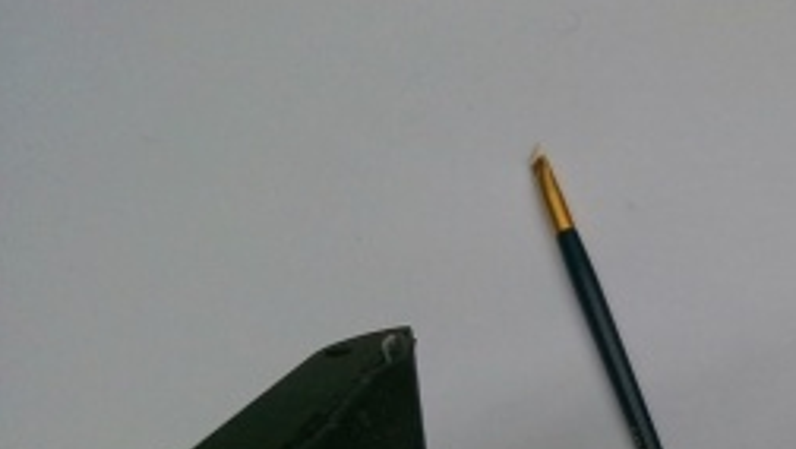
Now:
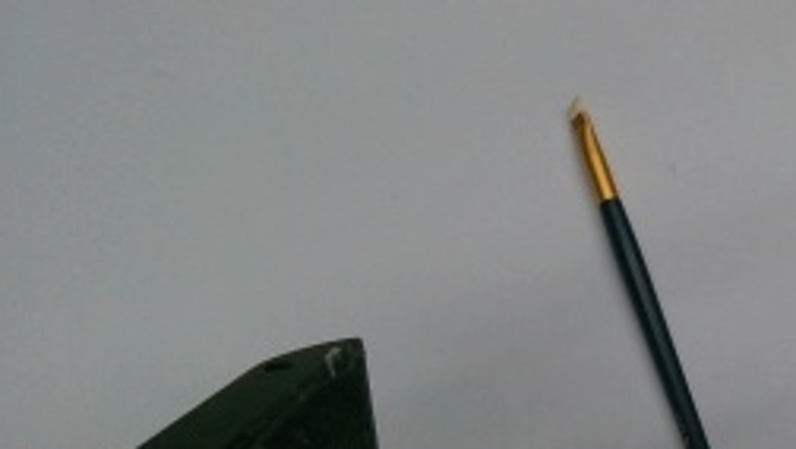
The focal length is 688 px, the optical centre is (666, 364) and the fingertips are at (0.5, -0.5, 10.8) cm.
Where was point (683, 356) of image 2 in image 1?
[639, 372]
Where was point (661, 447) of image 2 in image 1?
out of view
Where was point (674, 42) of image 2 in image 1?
[630, 98]
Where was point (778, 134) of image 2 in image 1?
[731, 171]
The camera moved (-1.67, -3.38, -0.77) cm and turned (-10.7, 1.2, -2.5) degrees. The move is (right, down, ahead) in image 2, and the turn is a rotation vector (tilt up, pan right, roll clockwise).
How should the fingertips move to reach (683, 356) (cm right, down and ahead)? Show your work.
Same point in image 1: (639, 372)
Lens distortion: small
Without the rotation = (639, 372) rotated by (10.7, -1.2, 2.5) degrees = (626, 241)
Disparity in y = 241 - 356 = -115 px
Pixels from centre = 241 - 364 = -123 px
Depth = (focal length * move down - pixels from centre * move ahead) / disparity = (688 * (-3.38) - (-123) * (-0.77)) / (-115) = (-2325.44 - 94.71) / (-115) = -2420.15 / (-115) = 21.0 cm
Right of the camera = (x - centre x) * depth / focal length = (683 - 666) * 21.0 / 688 = 0.5 cm
Down from the camera = (y - centre y) * depth / focal length = (356 - 364) * 21.0 / 688 = -0.2 cm
Offset = (right, down, depth) - fingertips = (0.5, -0.2, 21.0) - (0.5, -0.5, 10.8) = (0.0, 0.3, 10.2) cm
Would the fingertips close on that exact spot? no
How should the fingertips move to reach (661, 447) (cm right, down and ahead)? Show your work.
Same point in image 1: out of view, so can't triangulate
Estimated depth: about 19.9 cm
Right of the camera = (x - centre x) * depth / focal length = (661 - 666) * 19.9 / 688 = -0.1 cm
Down from the camera = (y - centre y) * depth / focal length = (447 - 364) * 19.9 / 688 = 2.4 cm
Offset = (right, down, depth) - fingertips = (-0.1, 2.4, 19.9) - (0.5, -0.5, 10.8) = (-0.6, 2.9, 9.1) cm
Would the fingertips close on that exact spot? no
